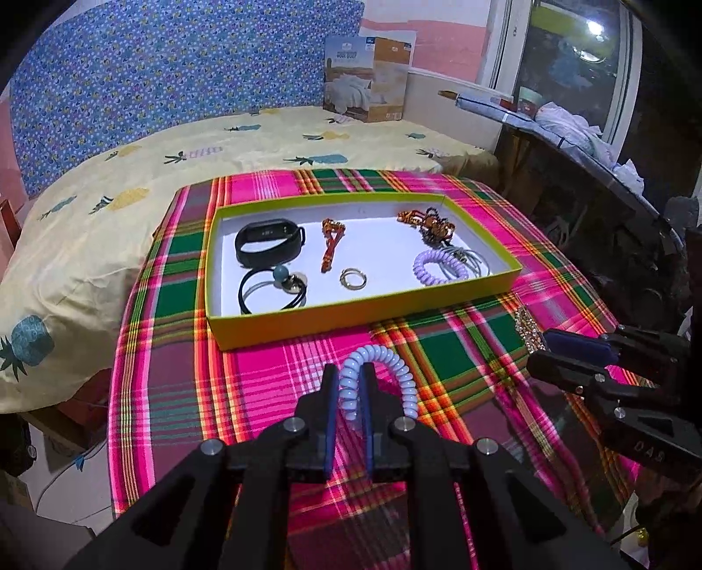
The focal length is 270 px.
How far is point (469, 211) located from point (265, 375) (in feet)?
1.242

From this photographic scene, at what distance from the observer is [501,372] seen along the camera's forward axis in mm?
186

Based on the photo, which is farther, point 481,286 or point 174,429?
point 481,286

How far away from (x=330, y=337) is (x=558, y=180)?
140.7 cm

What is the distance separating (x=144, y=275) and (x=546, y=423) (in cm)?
37.6

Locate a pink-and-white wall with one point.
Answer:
(447, 48)

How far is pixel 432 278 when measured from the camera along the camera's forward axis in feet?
0.767

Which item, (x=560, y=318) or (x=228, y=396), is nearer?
(x=228, y=396)

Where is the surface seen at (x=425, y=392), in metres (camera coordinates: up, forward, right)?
(-0.061, 0.169, 0.053)

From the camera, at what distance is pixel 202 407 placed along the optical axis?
14.0 cm

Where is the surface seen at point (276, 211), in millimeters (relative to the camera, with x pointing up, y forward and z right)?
(94, 266, -74)

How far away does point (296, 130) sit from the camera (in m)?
0.909

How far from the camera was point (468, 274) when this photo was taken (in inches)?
10.25

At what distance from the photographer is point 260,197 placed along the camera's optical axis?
0.325m

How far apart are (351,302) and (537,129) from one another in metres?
0.652

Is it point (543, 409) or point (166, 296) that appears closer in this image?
point (543, 409)

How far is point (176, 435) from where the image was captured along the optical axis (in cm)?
12.4

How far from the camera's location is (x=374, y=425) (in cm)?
8.1
